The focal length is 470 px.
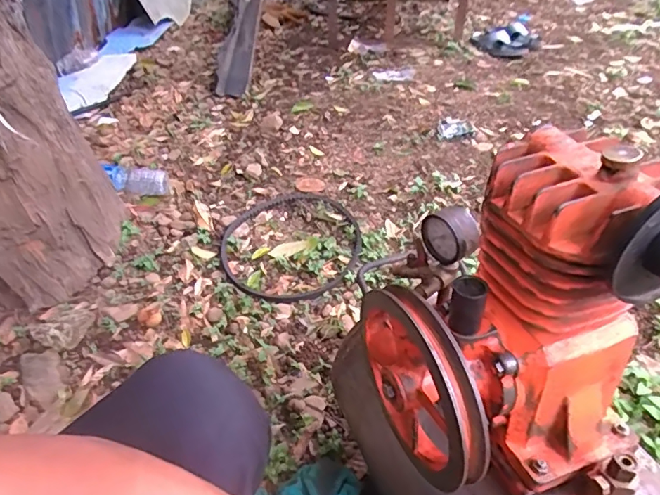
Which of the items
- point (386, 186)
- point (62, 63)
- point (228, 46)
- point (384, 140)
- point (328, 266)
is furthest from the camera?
point (228, 46)

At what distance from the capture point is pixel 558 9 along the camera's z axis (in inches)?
95.85

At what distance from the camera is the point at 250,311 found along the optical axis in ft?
2.94

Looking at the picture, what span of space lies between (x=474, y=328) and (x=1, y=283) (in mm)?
890

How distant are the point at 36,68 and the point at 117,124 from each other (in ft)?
2.49

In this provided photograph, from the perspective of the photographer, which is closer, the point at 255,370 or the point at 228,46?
the point at 255,370

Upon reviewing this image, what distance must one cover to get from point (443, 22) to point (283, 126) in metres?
1.24

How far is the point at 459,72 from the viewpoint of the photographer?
1.85 m

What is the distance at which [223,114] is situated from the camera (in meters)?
1.61

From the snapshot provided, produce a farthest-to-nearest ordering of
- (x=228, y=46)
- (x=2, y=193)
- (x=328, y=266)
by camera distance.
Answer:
(x=228, y=46)
(x=328, y=266)
(x=2, y=193)

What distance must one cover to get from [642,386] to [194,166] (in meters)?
1.11

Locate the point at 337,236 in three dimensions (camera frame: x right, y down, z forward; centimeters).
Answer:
(1.5, -2.5, 107.0)

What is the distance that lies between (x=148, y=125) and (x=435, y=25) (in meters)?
1.48

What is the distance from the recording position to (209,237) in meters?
1.06

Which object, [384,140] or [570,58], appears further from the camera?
[570,58]

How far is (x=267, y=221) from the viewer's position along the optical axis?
1111 mm

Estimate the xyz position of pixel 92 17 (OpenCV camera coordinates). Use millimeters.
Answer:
(-1054, -1021, 1991)

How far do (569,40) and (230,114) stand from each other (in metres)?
1.51

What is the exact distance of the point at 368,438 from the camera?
1.649 ft

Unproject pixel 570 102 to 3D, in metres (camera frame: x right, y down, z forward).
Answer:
(0.792, -0.482, 1.621)

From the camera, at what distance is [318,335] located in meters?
0.88

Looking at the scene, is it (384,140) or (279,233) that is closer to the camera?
(279,233)

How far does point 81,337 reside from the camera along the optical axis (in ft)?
2.64
